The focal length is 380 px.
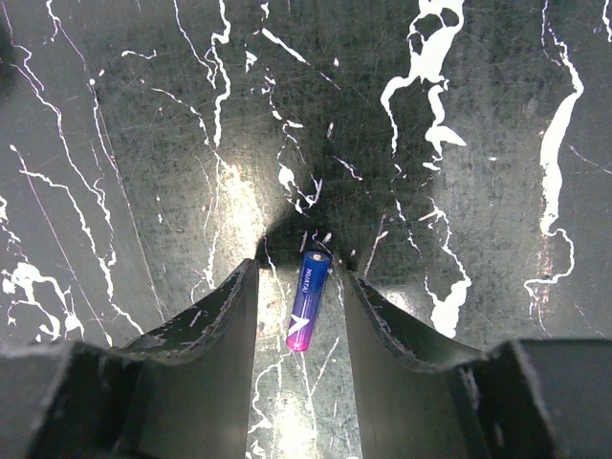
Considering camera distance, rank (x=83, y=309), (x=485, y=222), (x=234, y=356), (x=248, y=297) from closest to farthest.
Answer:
1. (x=234, y=356)
2. (x=248, y=297)
3. (x=485, y=222)
4. (x=83, y=309)

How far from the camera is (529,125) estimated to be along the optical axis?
4.86 inches

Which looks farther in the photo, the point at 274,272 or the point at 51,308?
the point at 51,308

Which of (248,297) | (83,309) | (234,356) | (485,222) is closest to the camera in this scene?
(234,356)

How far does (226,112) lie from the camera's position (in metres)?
0.135

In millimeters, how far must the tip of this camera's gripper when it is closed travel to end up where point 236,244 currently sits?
32

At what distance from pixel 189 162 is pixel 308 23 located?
0.065 meters

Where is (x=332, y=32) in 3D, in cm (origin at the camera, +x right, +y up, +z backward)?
(0.7, 6.6, -12.1)

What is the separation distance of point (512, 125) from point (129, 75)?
0.135m

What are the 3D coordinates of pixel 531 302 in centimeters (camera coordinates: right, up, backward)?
(8.7, -2.7, -14.6)

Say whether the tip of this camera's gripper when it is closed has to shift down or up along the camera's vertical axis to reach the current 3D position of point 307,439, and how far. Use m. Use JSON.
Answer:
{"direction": "down", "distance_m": 0.084}

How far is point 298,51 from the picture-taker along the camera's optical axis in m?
0.125

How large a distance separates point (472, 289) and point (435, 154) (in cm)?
5.6

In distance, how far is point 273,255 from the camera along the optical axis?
0.502 ft

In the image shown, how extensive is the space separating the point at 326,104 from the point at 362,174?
0.028 meters

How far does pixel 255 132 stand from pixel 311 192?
3.0cm

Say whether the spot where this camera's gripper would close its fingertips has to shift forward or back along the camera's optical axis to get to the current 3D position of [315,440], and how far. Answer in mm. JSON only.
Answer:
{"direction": "forward", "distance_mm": 38}

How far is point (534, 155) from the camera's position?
127mm

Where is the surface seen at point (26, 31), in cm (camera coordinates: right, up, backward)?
(-10.3, 7.3, -13.4)

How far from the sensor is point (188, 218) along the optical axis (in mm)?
152

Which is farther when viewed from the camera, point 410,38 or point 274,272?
point 274,272

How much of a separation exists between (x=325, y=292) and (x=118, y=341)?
107mm

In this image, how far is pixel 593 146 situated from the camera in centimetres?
12.3

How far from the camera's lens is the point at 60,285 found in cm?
17.3

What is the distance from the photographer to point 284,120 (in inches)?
5.25

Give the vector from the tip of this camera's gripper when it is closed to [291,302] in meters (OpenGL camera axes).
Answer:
(-0.006, -0.010, -0.009)
